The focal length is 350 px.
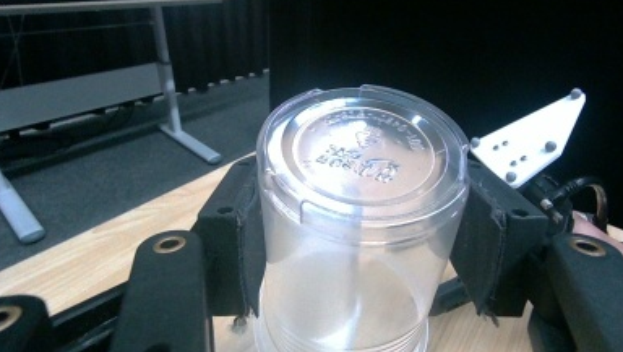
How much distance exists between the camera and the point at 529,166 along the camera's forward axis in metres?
0.222

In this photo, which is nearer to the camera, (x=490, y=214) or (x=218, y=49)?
(x=490, y=214)

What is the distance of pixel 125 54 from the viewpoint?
1.803m

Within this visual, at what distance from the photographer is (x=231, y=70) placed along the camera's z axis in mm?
2598

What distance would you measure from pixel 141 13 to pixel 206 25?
0.569 meters

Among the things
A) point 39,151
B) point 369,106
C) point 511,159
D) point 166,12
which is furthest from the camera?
point 166,12

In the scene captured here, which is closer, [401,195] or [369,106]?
[401,195]

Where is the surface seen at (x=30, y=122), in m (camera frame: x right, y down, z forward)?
(-1.122, -0.214, 1.430)

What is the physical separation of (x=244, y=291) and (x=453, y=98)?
96.1 centimetres

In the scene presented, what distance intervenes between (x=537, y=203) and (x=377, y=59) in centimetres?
91.6

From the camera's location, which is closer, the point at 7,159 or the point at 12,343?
the point at 12,343

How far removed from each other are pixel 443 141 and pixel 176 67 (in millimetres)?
2444

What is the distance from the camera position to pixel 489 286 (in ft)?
0.260

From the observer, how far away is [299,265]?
8.3 cm

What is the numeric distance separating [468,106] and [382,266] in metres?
0.936

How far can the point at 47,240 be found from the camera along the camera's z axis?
1229 mm

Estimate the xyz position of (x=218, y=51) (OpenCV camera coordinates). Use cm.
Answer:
(-64.2, -86.4, 243.8)

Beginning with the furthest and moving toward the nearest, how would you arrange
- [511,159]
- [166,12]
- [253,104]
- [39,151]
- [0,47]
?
[253,104] → [166,12] → [39,151] → [0,47] → [511,159]

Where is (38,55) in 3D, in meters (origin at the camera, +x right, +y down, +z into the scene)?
(-1.176, -0.518, 1.538)

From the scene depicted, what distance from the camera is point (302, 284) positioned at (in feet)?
0.281

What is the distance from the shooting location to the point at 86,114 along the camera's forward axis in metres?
1.973

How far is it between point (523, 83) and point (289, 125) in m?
0.873

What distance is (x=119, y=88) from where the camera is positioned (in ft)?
5.311
